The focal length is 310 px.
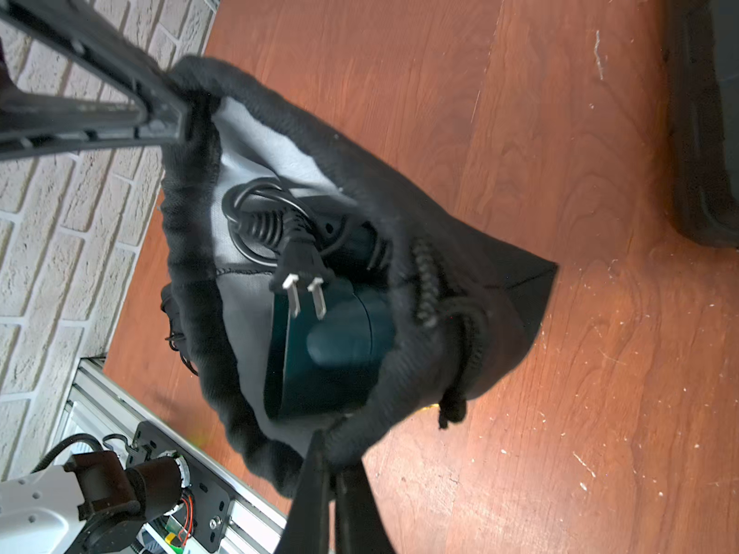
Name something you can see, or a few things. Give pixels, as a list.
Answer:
- black pouch [496, 273]

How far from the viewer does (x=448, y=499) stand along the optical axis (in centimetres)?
30.1

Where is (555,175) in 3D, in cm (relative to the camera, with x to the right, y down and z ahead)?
(17.5, -9.1, 32.0)

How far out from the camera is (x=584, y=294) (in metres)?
0.296

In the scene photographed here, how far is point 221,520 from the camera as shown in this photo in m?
0.360

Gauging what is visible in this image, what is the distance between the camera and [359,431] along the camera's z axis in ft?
0.254

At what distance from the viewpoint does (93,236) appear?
50.5 centimetres

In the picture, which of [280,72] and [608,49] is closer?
[608,49]

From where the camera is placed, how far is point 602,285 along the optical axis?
293 millimetres

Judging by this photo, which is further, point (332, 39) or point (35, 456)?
point (35, 456)

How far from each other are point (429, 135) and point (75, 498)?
1.691 ft

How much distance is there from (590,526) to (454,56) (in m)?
0.444

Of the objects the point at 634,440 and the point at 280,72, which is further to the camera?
the point at 280,72

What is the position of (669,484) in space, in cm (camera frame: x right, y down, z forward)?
(21.9, 14.3, 26.2)

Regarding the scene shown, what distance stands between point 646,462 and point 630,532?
1.99 inches

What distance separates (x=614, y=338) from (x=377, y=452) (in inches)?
9.19

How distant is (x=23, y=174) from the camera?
0.408 m

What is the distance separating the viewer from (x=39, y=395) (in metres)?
0.480
